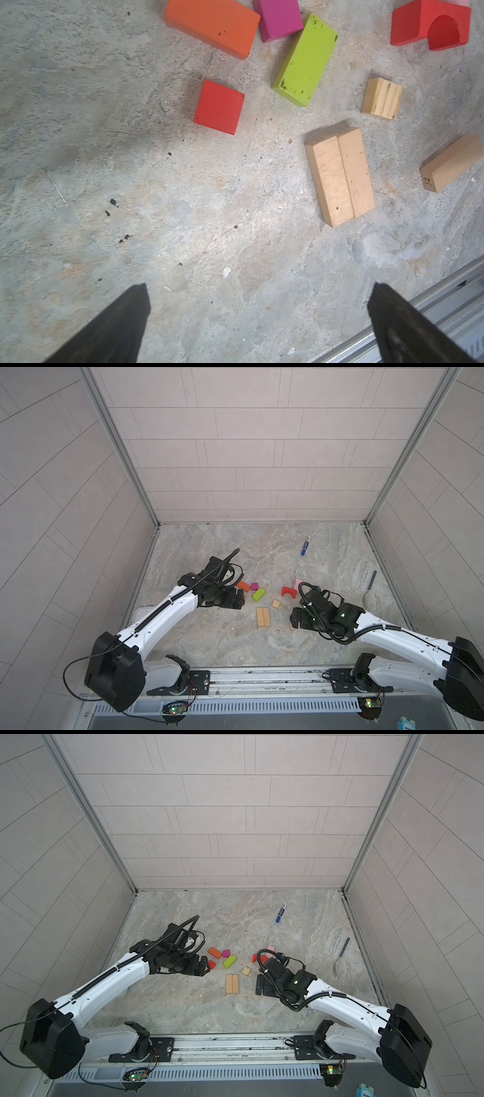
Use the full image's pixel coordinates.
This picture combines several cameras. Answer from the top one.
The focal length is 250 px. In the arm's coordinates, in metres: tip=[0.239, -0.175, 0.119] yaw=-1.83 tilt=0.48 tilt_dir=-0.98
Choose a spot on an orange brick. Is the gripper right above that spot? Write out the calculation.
Orange brick: at (210, 14)
Going straight down, the gripper lands at: (209, 206)
Offset right in the image: about 0.001 m
Offset up in the image: about 0.131 m
Image right, in the arm's axes = (cos(yaw), sin(yaw)) = (cos(-1.83), sin(-1.83)) = (-0.256, -0.967)
Image up, in the arm's axes = (-sin(yaw), cos(yaw)) = (0.967, -0.256)
Move = offset right * image right + offset up * image up = 0.001 * (-0.256, -0.967) + 0.131 * (0.967, -0.256) = (0.126, -0.035) m
New position = tip + move = (0.239, -0.175) + (0.126, -0.035) = (0.365, -0.210) m
Length of the move = sqrt(0.126^2 + (-0.035)^2) = 0.131 m
Lined up (within 0.02 m)? 0.131 >= 0.02, so no
